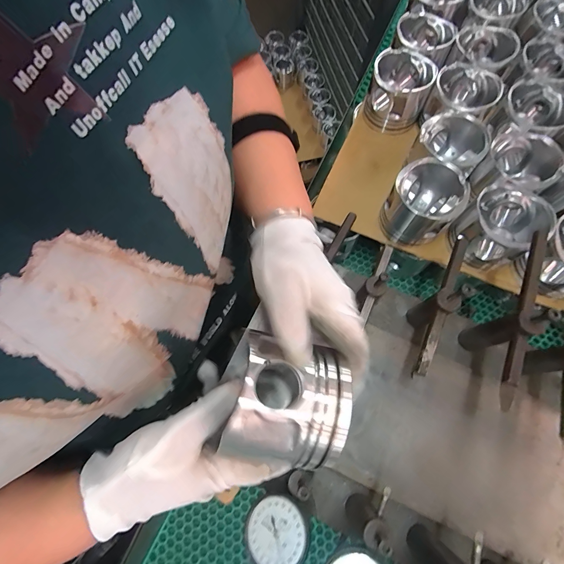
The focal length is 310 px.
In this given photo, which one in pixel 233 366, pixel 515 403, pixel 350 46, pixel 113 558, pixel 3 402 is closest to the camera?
pixel 3 402

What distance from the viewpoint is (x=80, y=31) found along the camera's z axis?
4.93 inches

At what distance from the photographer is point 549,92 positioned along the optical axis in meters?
0.415

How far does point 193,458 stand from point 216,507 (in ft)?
0.862

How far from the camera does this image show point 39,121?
0.415 feet

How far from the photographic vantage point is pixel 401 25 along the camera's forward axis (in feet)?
1.520

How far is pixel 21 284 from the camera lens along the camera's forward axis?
13.2 centimetres

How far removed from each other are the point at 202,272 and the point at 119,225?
6.2 cm

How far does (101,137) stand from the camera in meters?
0.137

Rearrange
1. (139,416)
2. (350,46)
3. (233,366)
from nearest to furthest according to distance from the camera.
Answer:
(139,416), (233,366), (350,46)

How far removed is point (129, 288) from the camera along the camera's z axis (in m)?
0.157

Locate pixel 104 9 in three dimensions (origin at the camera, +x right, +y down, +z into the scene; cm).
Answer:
(-7.5, -11.4, 12.9)

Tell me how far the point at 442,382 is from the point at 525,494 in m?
0.114

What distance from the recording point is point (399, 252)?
0.425 meters

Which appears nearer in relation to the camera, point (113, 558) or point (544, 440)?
point (544, 440)

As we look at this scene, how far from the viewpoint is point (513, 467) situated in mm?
292

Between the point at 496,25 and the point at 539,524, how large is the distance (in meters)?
0.639

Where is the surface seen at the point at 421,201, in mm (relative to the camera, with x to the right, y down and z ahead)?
(188, -109, 415)

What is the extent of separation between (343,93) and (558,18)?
751 mm

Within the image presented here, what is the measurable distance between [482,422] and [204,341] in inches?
11.21

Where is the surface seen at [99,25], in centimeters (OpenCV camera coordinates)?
(-7.7, -10.7, 12.8)

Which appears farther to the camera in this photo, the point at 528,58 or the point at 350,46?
the point at 350,46

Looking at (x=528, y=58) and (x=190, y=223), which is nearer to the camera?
(x=190, y=223)
